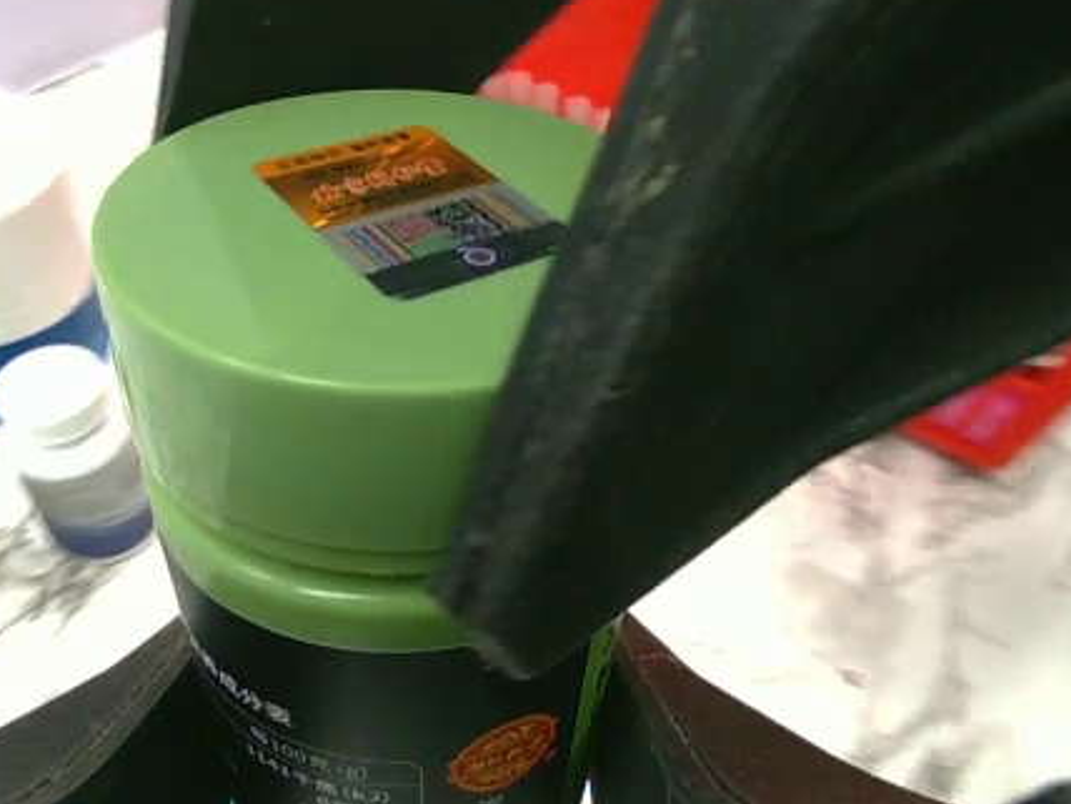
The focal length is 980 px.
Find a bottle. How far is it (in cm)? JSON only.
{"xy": [63, 434], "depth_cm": 35.7}
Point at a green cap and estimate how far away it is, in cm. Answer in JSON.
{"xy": [314, 296], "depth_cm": 6.9}
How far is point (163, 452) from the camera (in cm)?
7.6
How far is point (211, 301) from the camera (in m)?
0.07
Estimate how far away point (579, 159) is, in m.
0.09
